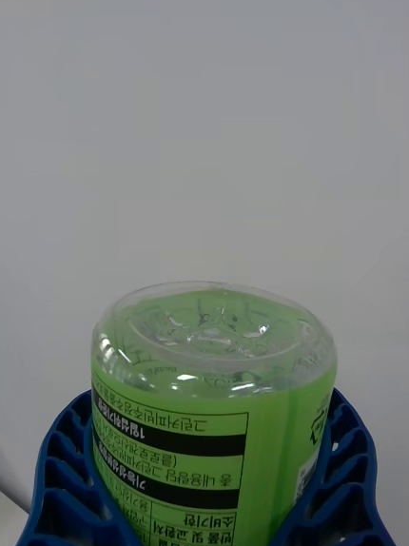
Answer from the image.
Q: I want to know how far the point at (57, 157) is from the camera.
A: Close to 31.6 cm.
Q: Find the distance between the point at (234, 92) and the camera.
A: The point at (234, 92) sits about 24.6 cm away.
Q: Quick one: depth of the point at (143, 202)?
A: About 29.2 cm.
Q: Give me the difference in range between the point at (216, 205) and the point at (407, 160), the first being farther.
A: Depth difference is 5.8 cm.
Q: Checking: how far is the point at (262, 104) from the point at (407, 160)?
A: I get 9.5 cm.
